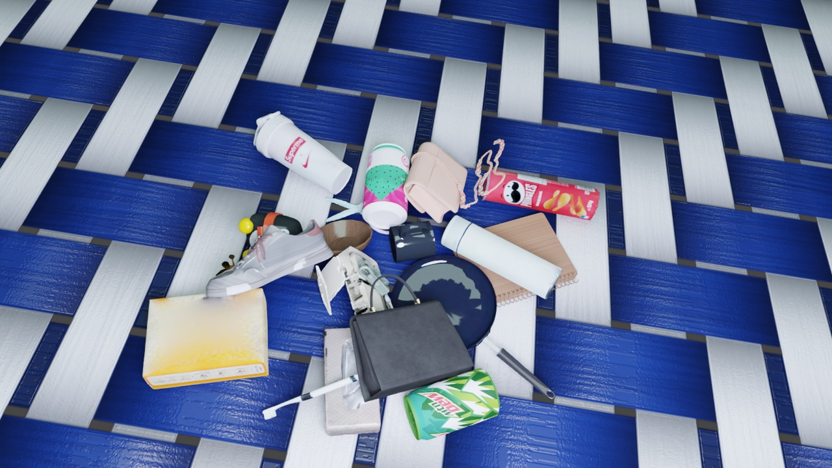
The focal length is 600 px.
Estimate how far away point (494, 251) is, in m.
1.10
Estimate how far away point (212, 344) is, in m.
0.99
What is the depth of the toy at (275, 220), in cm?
113.3
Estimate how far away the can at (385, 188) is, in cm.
120.4
